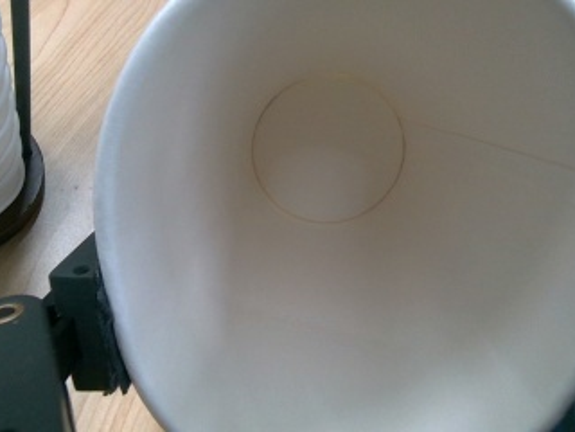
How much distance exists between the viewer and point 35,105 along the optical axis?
0.244 meters

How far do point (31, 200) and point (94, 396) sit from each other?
0.106m

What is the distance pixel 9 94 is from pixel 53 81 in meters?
0.106

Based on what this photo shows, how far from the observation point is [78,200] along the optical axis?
22.2 cm

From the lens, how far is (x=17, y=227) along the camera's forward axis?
19.4 cm

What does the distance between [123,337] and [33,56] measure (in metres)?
0.286

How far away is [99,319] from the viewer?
0.060 meters

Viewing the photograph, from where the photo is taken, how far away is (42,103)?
0.247m

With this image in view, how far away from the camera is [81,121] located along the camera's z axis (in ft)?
0.827

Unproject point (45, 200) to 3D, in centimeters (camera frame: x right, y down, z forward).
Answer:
(-13.6, -0.9, 21.5)

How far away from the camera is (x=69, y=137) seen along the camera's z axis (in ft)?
0.794

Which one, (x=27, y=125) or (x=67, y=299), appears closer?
(x=67, y=299)

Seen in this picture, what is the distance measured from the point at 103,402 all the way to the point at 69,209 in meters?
0.106

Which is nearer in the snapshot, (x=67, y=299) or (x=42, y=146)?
(x=67, y=299)

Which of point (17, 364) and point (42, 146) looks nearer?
point (17, 364)

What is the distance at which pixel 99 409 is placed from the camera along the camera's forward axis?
17.3cm

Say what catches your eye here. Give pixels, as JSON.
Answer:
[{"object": "cup", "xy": [326, 270]}]

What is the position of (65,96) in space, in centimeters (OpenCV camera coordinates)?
(-15.0, -8.1, 25.8)
